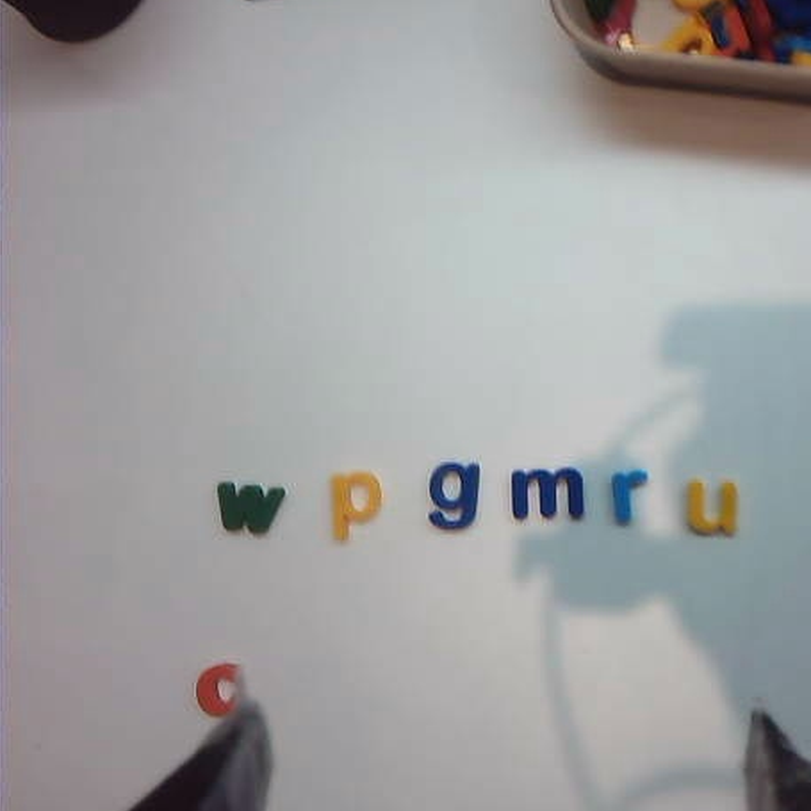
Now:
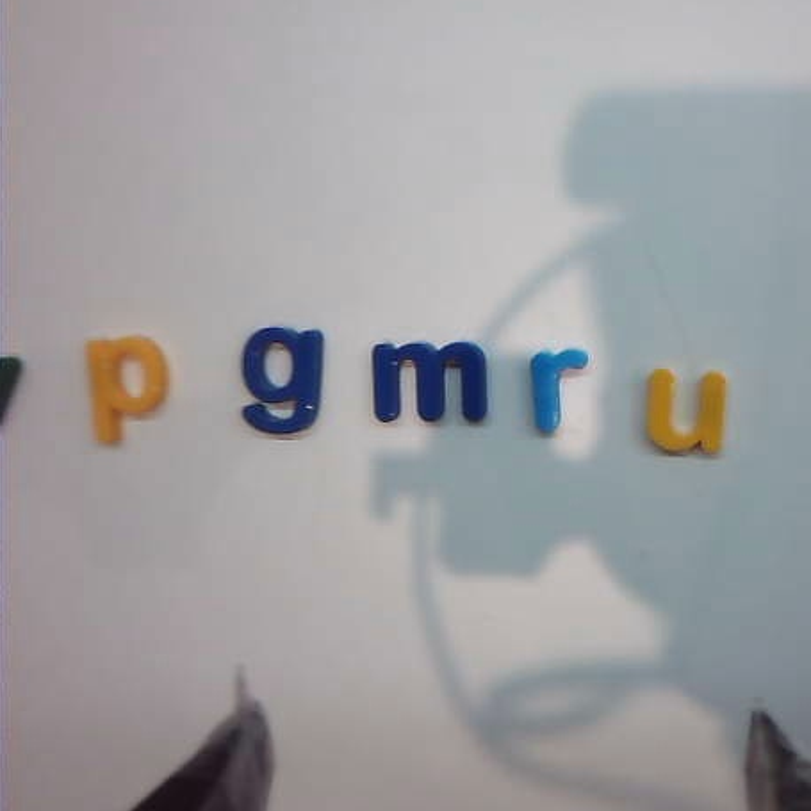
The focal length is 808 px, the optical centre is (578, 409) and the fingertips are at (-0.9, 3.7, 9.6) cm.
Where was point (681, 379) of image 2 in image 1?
[708, 486]
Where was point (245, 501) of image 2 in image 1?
[426, 576]
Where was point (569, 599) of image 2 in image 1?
[642, 636]
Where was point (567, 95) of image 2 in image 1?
[656, 310]
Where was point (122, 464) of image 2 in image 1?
[347, 554]
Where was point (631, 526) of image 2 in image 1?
[681, 583]
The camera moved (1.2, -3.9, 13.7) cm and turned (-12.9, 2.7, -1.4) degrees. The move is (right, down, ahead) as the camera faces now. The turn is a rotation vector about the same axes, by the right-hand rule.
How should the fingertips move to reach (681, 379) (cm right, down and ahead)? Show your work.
Match in image 1: (708, 486)
Lens distortion: small
Without the rotation = (708, 486) rotated by (12.9, -2.7, 1.4) degrees = (670, 306)
Parallax in y = 306 − 379 = -73 px
Pixels from centre = 306 − 409 = -103 px
Depth = (focal length × move down − pixels from centre × move ahead) / parallax = (808 × (-3.9) − (-103) × 13.7) / (-73) = (-3151.2 − (-1411.1)) / (-73) = -1740.1 / (-73) = 23.8 cm
Right of the camera = (x − centre x) × depth / focal length = (681 − 578) × 23.8 / 808 = 3.0 cm
Down from the camera = (y − centre y) × depth / focal length = (379 − 409) × 23.8 / 808 = -0.9 cm
Offset = (right, down, depth) − fingertips = (3.0, -0.9, 23.8) − (-0.9, 3.7, 9.6) = (3.9, -4.6, 14.2) cm
Is that point where the fingertips would close? no
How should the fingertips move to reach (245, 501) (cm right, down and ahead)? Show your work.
Match in image 1: (426, 576)
Lens distortion: small
Without the rotation = (426, 576) rotated by (12.9, -2.7, 1.4) degrees = (388, 388)
Parallax in x = 388 − 245 = 143 px
Pixels from centre = 388 − 578 = -190 px
Depth = (focal length × move right − pixels from centre × move ahead) / parallax = (808 × 1.2 − (-190) × 13.7) / 143 = (969.6 − (-2603)) / 143 = 3572.6 / 143 = 25.0 cm
Right of the camera = (x − centre x) × depth / focal length = (245 − 578) × 25.0 / 808 = -10.3 cm
Down from the camera = (y − centre y) × depth / focal length = (501 − 409) × 25.0 / 808 = 2.8 cm
Offset = (right, down, depth) − fingertips = (-10.3, 2.8, 25.0) − (-0.9, 3.7, 9.6) = (-9.4, -0.9, 15.4) cm
Is that point where the fingertips would close? no
